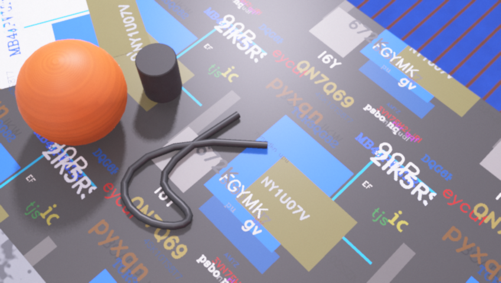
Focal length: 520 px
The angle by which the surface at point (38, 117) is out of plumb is 27°.
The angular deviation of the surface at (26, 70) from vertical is 54°.
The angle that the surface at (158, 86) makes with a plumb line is 0°.
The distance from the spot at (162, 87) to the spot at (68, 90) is 68 millimeters.
